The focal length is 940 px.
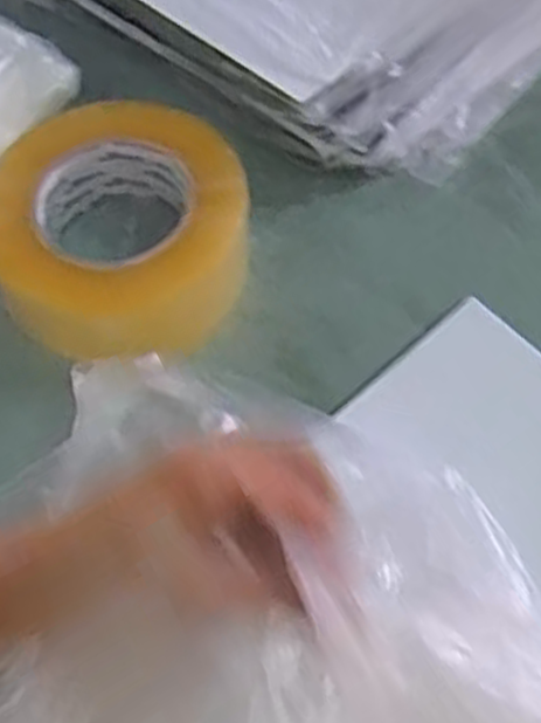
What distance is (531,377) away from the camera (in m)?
0.411

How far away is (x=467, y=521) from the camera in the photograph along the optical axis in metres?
0.383

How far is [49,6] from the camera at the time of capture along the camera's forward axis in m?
0.599

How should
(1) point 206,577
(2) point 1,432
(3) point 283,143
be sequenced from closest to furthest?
(1) point 206,577
(2) point 1,432
(3) point 283,143

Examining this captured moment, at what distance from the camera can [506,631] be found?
346 millimetres

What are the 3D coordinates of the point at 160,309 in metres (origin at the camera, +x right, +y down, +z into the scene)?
(-0.055, -0.026, 0.465)

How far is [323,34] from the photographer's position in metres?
0.518

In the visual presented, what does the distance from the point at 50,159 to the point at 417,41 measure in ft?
0.709

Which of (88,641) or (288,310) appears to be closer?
(88,641)

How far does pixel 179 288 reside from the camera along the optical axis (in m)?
0.464

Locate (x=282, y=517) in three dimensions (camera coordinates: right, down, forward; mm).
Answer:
(4, 49, 306)

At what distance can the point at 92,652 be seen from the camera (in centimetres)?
37.9

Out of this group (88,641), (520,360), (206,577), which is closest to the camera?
(206,577)

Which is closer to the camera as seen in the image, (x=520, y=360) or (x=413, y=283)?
(x=520, y=360)

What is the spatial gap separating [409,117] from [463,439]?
202 millimetres

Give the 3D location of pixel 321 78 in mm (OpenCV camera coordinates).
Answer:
(28, -155, 501)

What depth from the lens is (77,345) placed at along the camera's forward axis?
46.9cm

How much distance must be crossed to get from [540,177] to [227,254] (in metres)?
0.196

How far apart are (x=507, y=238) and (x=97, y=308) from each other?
0.749 feet

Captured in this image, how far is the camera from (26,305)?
0.458 meters

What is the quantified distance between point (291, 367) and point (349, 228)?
9.7 centimetres

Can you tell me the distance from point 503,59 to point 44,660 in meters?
0.408
